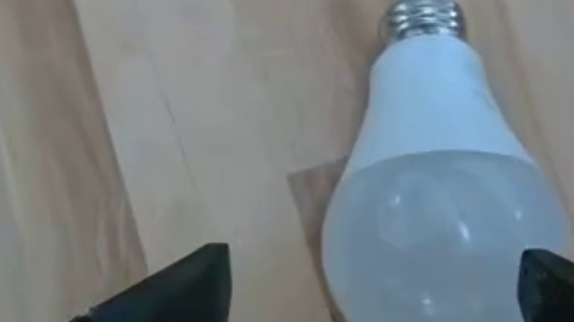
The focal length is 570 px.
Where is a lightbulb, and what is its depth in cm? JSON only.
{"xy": [444, 206], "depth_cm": 12.3}
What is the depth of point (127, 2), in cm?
18.0
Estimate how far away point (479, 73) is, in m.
0.155
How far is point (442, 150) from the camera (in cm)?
12.9
